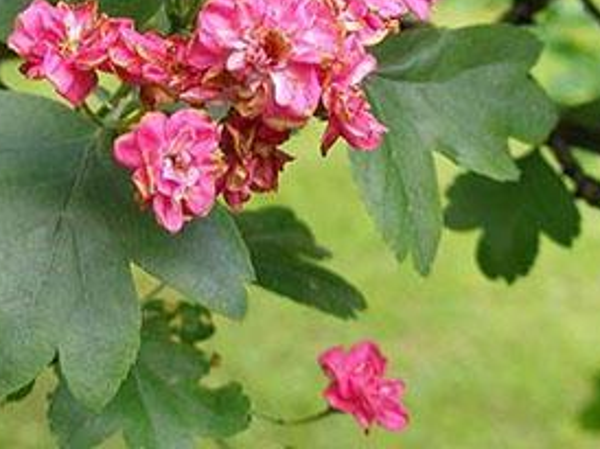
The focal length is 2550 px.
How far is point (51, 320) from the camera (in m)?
0.358
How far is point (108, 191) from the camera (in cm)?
36.9
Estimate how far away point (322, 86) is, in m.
0.349
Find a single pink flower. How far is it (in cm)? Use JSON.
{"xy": [174, 165], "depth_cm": 34.8}
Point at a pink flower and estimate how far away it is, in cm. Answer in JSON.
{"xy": [266, 47], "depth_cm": 34.2}
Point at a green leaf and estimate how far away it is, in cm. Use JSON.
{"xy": [42, 239], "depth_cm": 36.1}
